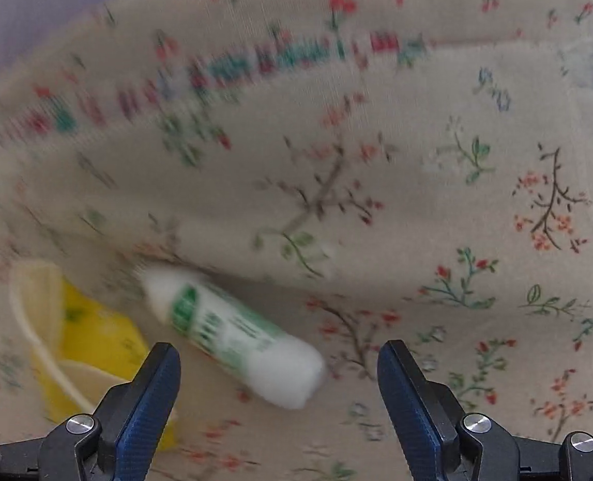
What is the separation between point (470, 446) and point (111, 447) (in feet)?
0.272

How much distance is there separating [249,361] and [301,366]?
24 millimetres

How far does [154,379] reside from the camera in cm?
8.5

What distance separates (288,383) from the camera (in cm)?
14.8

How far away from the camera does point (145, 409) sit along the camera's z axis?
0.074m

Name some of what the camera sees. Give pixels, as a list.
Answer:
- crumpled yellow wrapper [100,341]

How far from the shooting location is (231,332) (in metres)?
0.152

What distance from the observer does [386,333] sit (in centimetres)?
18.1

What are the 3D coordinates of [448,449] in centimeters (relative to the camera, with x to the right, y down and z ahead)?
(3.5, 4.8, 6.0)

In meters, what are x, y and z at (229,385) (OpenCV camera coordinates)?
(-0.038, 0.083, 0.176)

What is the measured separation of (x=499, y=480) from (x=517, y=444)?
1.6 cm

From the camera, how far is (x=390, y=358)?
0.314 feet

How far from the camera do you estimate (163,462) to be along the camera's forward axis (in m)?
0.155

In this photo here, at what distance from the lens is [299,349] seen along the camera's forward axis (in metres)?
0.156
